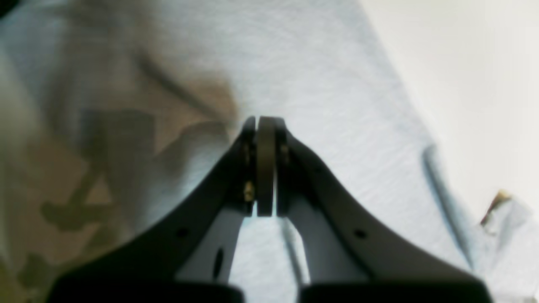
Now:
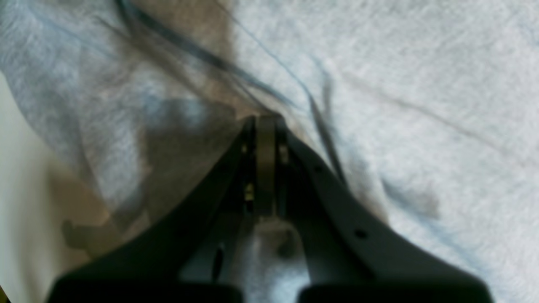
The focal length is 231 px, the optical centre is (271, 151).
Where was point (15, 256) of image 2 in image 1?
[42, 215]
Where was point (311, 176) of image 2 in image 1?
on the gripper
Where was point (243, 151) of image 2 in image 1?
on the gripper
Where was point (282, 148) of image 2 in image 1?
on the gripper
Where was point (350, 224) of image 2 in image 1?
on the gripper
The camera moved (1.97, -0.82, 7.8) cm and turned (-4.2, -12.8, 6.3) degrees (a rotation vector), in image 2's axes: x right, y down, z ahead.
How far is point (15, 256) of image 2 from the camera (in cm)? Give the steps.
Match in image 1: (42, 215)
Lens distortion: too large to triangulate
Estimated depth ≈ 12.2 cm
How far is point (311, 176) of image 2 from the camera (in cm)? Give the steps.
Match in image 1: it moves with the camera, so can't triangulate
Estimated depth ≈ 8.0 cm
